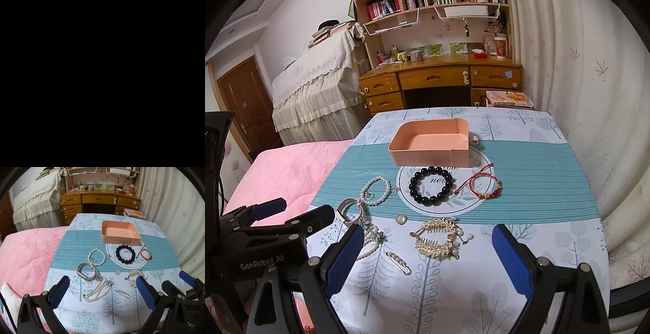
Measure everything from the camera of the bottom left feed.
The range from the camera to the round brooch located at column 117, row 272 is 27.2 cm.
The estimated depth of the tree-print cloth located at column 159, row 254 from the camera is 33.3 cm.
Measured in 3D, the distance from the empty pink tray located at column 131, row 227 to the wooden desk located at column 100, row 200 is 81.1 cm.
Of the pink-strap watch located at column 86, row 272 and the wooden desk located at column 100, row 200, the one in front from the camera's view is the pink-strap watch.
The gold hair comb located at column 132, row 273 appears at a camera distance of 27.2 cm.
